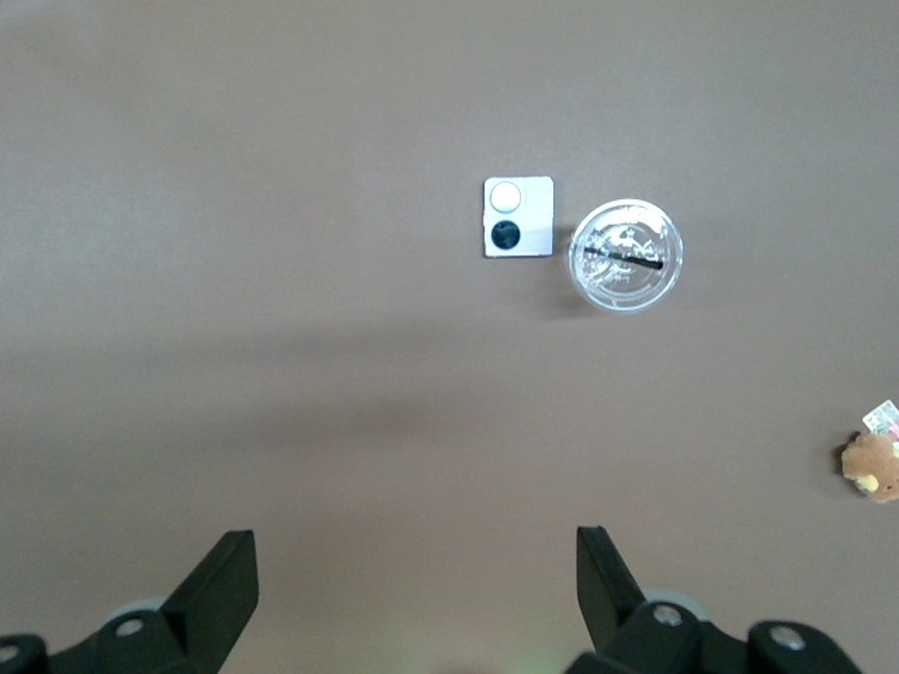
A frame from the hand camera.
Width-wise, the phone comes in at 8 cm.
From the lens, the phone is about 60 cm away.
